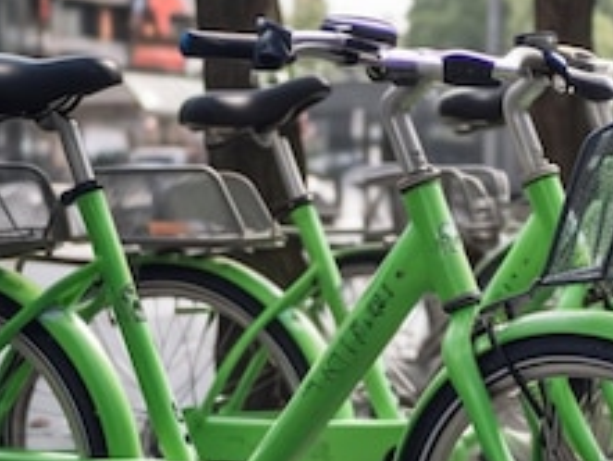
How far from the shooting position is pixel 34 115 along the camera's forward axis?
5.01m

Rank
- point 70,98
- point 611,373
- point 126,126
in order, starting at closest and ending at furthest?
point 611,373 → point 70,98 → point 126,126

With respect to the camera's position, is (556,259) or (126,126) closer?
(556,259)

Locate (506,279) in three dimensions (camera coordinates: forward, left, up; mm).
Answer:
(4573, -387, -94)

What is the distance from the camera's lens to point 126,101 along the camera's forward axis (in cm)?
7124

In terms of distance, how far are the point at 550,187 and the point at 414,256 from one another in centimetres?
34

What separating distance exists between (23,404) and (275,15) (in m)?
2.96

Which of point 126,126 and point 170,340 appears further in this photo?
point 126,126

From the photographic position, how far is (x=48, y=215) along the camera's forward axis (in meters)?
5.36

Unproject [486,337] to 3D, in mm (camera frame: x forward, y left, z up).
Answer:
(4300, -329, -195)

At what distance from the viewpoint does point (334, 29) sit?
178 inches

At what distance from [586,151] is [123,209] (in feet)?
6.35

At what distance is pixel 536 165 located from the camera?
4.65 m

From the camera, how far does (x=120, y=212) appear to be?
589 centimetres

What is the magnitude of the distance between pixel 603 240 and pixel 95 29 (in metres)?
68.8

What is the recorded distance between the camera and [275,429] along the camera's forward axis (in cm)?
468

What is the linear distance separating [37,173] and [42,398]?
0.51 metres

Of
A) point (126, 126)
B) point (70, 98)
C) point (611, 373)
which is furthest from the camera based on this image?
point (126, 126)

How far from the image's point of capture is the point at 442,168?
5.93m

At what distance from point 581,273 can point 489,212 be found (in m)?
3.09

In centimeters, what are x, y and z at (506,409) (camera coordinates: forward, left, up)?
(434, -37, -33)

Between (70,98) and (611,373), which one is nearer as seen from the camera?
(611,373)

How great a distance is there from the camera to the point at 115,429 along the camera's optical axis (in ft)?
16.0
